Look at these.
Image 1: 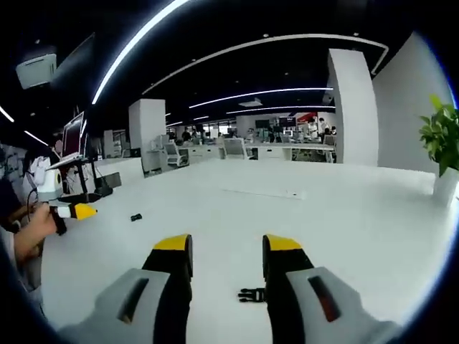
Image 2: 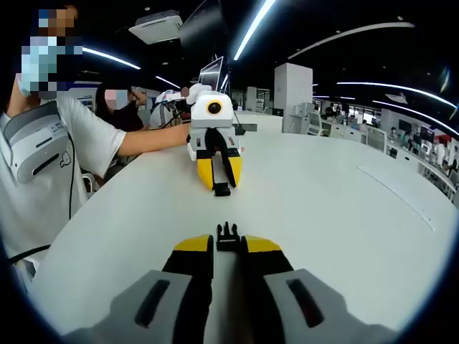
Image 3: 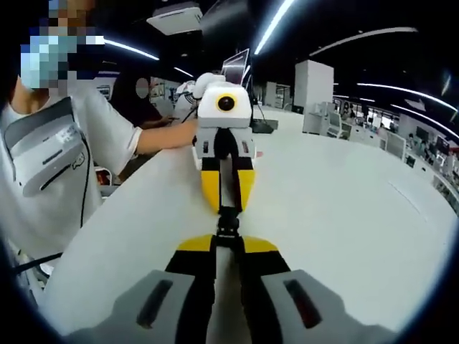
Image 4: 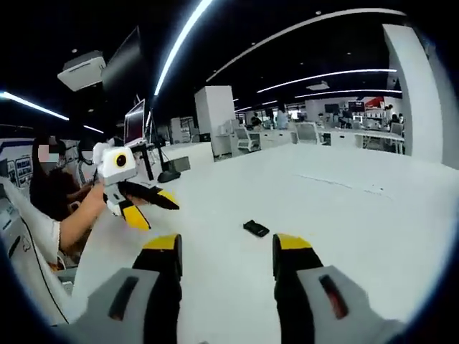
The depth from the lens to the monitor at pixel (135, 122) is 2.6 ft.
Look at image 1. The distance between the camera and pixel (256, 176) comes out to 2.3 ft.
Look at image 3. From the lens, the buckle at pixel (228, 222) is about 0.5 ft away.
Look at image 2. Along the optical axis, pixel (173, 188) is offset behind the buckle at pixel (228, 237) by 0.3 ft.
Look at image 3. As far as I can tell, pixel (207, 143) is 0.6 ft from the camera.
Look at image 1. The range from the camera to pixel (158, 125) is 15.3 ft.
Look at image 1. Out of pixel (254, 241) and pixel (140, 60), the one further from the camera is pixel (140, 60).
